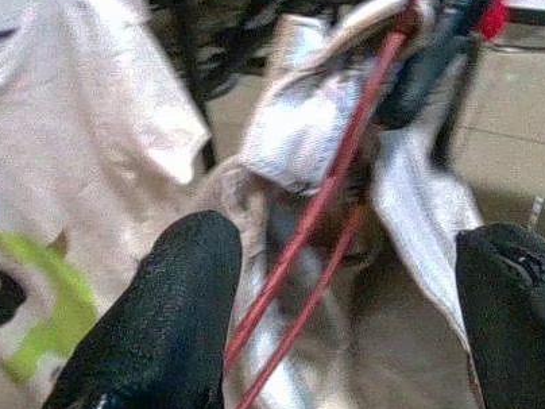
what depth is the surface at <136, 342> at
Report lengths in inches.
2.5 in
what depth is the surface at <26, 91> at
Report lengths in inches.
24.3 in
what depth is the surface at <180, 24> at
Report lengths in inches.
33.6 in
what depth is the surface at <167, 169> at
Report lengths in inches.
27.3 in
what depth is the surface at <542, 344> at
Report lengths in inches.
2.6 in
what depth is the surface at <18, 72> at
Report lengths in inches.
23.6 in
